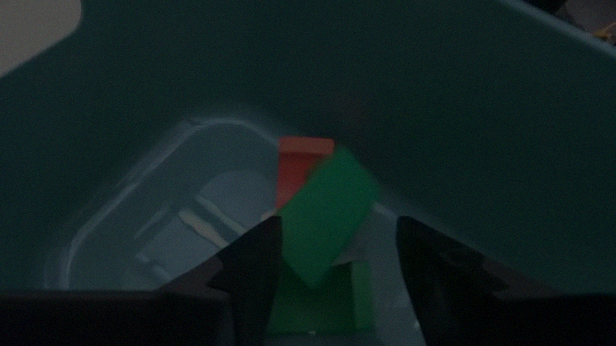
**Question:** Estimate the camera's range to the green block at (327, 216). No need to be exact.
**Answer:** 13 centimetres

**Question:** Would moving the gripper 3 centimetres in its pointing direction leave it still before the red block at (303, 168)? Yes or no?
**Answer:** yes

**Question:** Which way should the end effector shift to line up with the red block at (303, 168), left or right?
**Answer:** left

